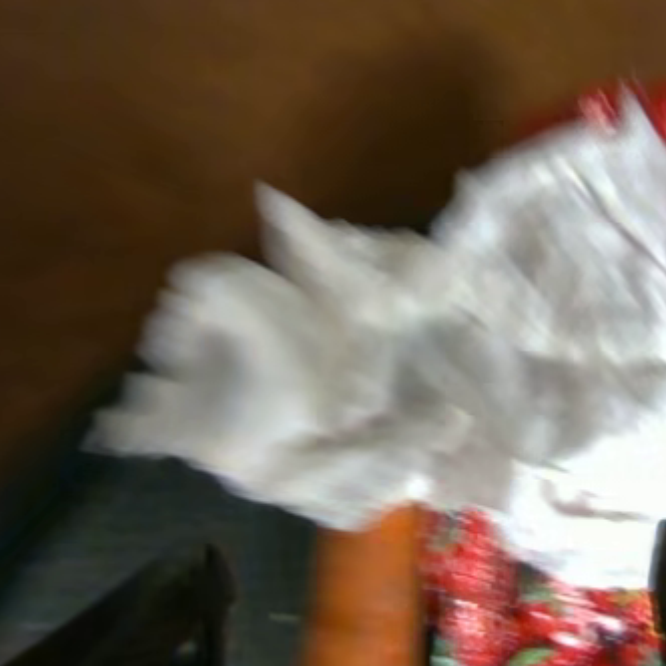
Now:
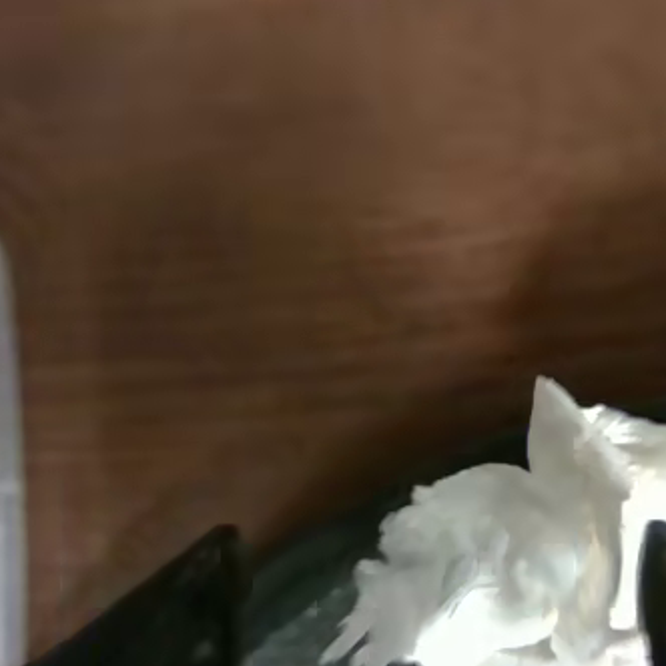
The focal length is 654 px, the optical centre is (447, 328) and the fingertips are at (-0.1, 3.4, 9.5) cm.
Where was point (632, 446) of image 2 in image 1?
[371, 255]
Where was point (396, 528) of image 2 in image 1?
[157, 336]
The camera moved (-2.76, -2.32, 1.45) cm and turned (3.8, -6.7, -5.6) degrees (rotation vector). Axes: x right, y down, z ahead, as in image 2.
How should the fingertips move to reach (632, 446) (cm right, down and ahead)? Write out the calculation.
Same point in image 1: (371, 255)
Lens distortion: small
Corrected for the turn = (371, 255) rotated by (-3.8, 6.7, 5.6) degrees = (453, 296)
Parallax in x = 453 - 632 = -179 px
Pixels from centre = 453 - 447 = 6 px
Depth = (focal length * move right - pixels from centre * move ahead) / parallax = (654 * (-2.76) - 6 * 1.45) / (-179) = (-1805.04 - 8.7) / (-179) = -1813.74 / (-179) = 10.1 cm
Right of the camera = (x - centre x) * depth / focal length = (632 - 447) * 10.1 / 654 = 2.9 cm
Down from the camera = (y - centre y) * depth / focal length = (446 - 328) * 10.1 / 654 = 1.8 cm
Offset = (right, down, depth) - fingertips = (2.9, 1.8, 10.1) - (-0.1, 3.4, 9.5) = (3.0, -1.6, 0.6) cm
Would the fingertips close on that exact spot? maybe
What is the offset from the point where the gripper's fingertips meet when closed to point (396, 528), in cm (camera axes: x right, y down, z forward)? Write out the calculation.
Same point in image 1: (157, 336)
Lens distortion: small
Corrected for the turn = (157, 336) rotated by (-3.8, 6.7, 5.6) degrees = (242, 355)
Parallax in y = 355 - 528 = -173 px
Pixels from centre = 355 - 328 = 27 px
Depth = (focal length * move down - pixels from centre * move ahead) / parallax = (654 * (-2.32) - 27 * 1.45) / (-173) = (-1517.28 - 39.15) / (-173) = -1556.43 / (-173) = 9.0 cm
Right of the camera = (x - centre x) * depth / focal length = (396 - 447) * 9.0 / 654 = -0.7 cm
Down from the camera = (y - centre y) * depth / focal length = (528 - 328) * 9.0 / 654 = 2.8 cm
Offset = (right, down, depth) - fingertips = (-0.7, 2.8, 9.0) - (-0.1, 3.4, 9.5) = (-0.6, -0.6, -0.5) cm
Would the fingertips close on that exact spot? yes
